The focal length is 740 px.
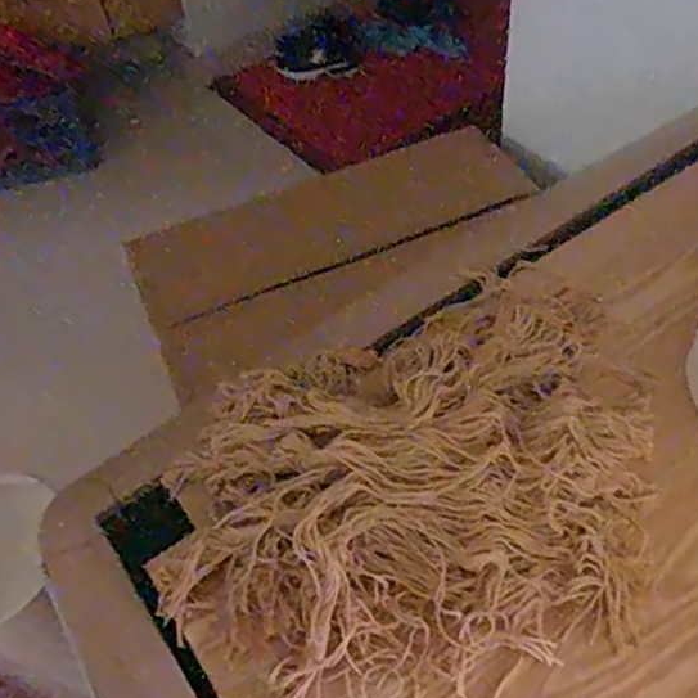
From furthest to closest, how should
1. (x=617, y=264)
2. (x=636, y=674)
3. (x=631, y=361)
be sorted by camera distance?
(x=617, y=264), (x=631, y=361), (x=636, y=674)

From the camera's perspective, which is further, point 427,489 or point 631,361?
point 631,361

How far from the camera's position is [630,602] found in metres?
0.471

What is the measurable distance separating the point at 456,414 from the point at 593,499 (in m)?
0.109

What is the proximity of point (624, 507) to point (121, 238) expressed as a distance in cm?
40.0

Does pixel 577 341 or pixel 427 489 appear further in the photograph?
pixel 577 341

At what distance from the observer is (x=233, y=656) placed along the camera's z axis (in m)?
0.478

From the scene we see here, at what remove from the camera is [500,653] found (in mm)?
458

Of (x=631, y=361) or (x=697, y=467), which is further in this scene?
(x=631, y=361)

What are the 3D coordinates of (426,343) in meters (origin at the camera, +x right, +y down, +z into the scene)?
(0.060, -0.004, 0.571)

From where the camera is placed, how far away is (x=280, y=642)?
1.543 feet

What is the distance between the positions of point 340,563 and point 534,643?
130 mm

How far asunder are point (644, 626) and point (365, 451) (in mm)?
208

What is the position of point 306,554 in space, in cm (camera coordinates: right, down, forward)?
(-2.6, 12.9, 46.7)

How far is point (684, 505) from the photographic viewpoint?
20.15 inches

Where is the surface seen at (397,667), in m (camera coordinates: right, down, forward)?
(0.030, 0.197, 0.460)

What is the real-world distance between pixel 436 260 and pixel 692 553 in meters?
0.379

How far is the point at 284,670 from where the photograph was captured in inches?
17.99

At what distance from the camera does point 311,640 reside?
0.459 metres

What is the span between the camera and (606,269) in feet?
2.139

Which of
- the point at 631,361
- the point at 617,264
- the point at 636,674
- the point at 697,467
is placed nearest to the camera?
the point at 636,674

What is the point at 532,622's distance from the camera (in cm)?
46.2

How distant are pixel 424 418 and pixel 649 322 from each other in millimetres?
241
